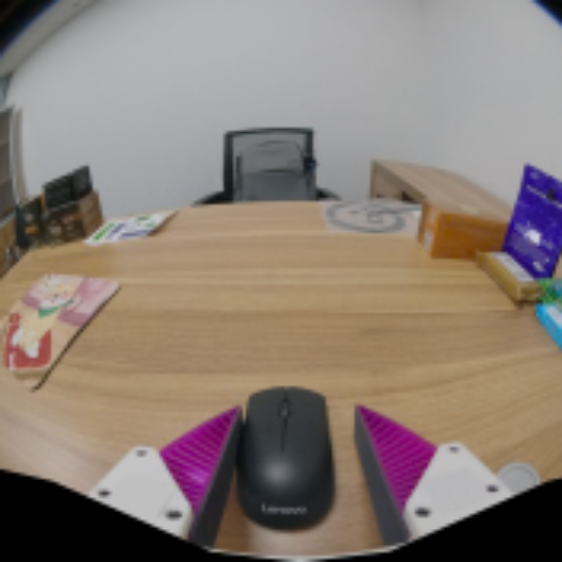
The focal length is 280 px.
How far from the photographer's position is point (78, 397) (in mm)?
198

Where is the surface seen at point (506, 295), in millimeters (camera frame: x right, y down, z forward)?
(325, 12, 308)

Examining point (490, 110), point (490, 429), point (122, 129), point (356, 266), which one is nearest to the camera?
point (490, 429)

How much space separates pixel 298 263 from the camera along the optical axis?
380mm

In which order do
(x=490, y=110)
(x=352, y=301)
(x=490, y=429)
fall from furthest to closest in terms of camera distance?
(x=490, y=110), (x=352, y=301), (x=490, y=429)

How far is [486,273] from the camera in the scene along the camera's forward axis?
35.6cm

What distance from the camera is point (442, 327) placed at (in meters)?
0.265

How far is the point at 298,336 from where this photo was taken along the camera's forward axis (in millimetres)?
265

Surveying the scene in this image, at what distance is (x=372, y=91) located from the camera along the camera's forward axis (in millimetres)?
1299

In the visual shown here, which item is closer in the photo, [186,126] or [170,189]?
[186,126]

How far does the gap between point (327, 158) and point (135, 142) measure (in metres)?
1.253

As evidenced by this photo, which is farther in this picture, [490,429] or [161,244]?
[161,244]

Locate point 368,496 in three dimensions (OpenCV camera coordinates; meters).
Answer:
(0.055, 0.139, 0.134)

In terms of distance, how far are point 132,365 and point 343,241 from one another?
34.7 centimetres

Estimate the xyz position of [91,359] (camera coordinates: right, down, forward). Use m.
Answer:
(-0.208, 0.077, 0.240)

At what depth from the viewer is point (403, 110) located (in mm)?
1337

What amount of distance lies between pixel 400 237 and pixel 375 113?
136.1cm

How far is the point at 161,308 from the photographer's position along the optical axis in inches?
12.15

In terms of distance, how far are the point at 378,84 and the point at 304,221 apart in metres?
1.413

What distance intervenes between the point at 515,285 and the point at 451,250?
0.124m

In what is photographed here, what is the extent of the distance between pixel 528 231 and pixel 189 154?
1739 mm

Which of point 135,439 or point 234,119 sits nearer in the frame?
point 135,439

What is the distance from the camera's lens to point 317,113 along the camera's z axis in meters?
1.412
